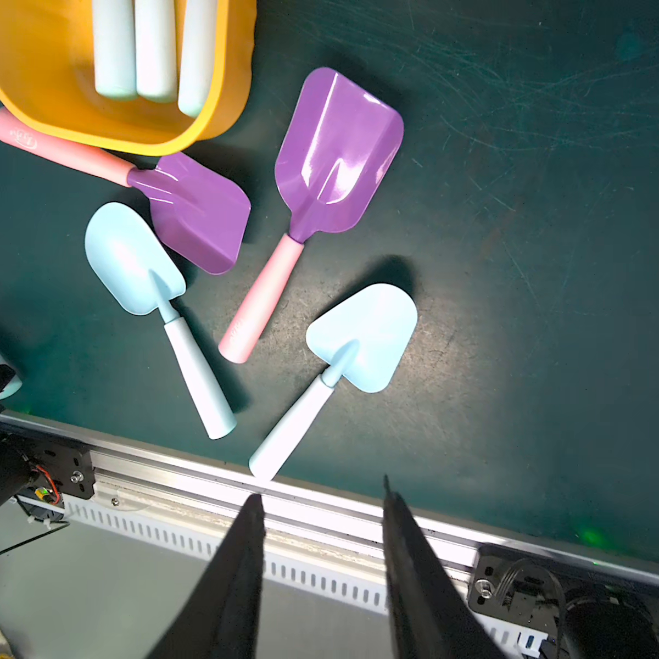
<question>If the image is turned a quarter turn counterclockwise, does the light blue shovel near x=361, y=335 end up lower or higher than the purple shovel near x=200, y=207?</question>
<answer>higher</answer>
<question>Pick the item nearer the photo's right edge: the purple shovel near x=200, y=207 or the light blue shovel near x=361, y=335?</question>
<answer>the light blue shovel</answer>
